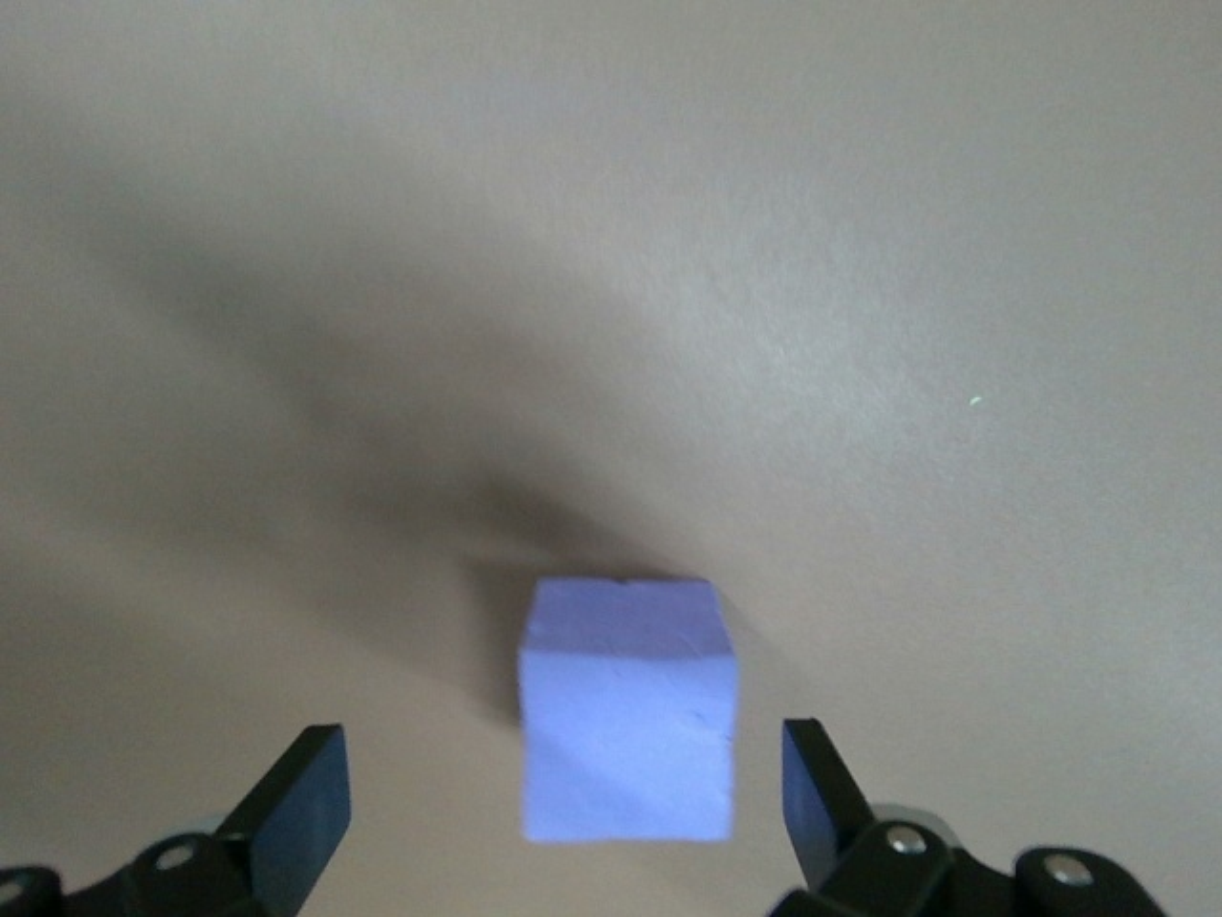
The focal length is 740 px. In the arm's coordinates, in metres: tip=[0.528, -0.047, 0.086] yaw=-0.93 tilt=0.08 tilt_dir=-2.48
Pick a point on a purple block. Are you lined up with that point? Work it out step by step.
Purple block: at (625, 663)
Where the gripper would land: (574, 656)
Gap right in the picture ≈ 0.014 m
Gap up in the picture ≈ -0.002 m
Picture right, in the arm's axes = (cos(yaw), sin(yaw)) = (cos(-0.93), sin(-0.93)) = (0.598, -0.802)
Picture up, in the arm's axes = (-sin(yaw), cos(yaw)) = (0.802, 0.598)
Move = gap right × picture right + gap up × picture up = 0.014 × (0.598, -0.802) + (-0.002) × (0.802, 0.598) = (0.007, -0.012) m
Target = tip + move = (0.528, -0.047) + (0.007, -0.012) = (0.535, -0.059) m
Length of the move = √(0.007² + (-0.012)²) = 0.014 m
Lined up (within 0.02 m)? 0.014 < 0.02, so yes
